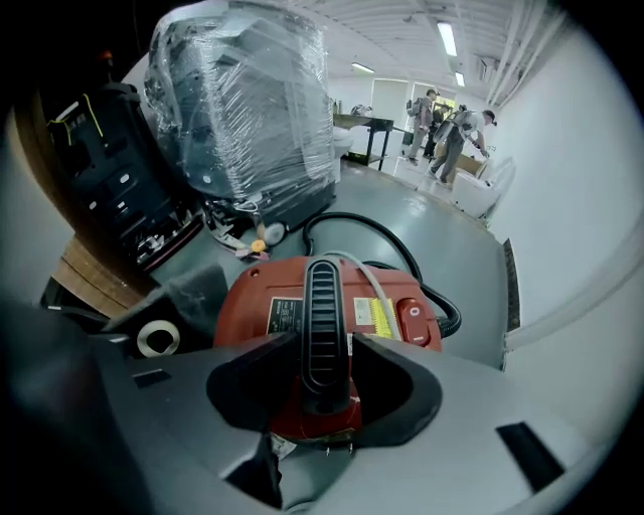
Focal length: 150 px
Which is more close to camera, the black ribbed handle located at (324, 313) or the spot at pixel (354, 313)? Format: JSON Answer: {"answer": "black ribbed handle located at (324, 313)"}
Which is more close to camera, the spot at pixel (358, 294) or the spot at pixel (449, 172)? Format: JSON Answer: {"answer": "spot at pixel (358, 294)"}
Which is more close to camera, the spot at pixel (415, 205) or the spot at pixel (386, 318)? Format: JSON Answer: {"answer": "spot at pixel (386, 318)"}
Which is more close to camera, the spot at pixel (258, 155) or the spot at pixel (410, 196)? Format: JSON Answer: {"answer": "spot at pixel (258, 155)"}
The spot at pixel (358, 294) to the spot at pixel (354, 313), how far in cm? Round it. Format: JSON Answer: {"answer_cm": 2}
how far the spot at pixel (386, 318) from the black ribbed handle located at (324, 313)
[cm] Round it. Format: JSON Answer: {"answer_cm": 7}
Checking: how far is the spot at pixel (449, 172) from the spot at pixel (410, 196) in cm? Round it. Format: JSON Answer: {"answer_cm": 200}
